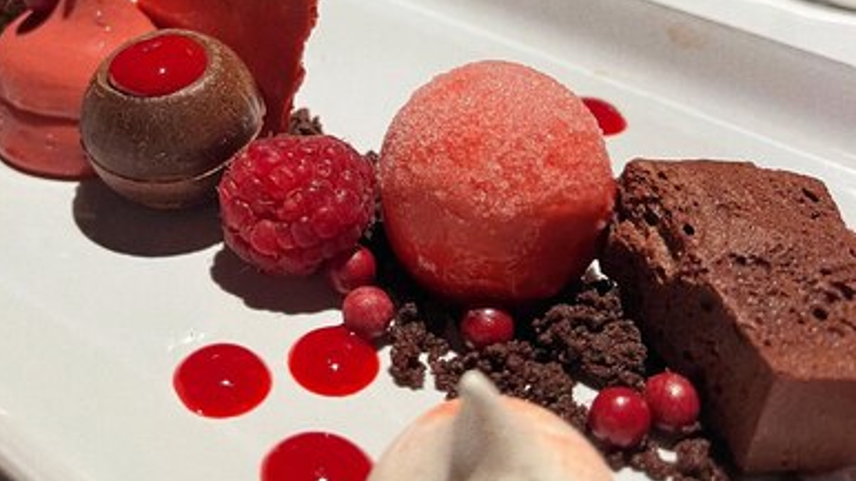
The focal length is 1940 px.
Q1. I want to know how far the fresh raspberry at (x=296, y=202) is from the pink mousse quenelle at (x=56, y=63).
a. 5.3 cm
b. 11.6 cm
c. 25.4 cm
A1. a

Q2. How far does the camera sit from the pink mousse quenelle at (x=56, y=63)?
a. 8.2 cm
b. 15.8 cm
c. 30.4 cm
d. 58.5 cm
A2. c

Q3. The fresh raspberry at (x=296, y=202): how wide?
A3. 2.0 cm

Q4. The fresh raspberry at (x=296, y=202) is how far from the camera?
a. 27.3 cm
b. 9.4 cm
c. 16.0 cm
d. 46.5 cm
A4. a

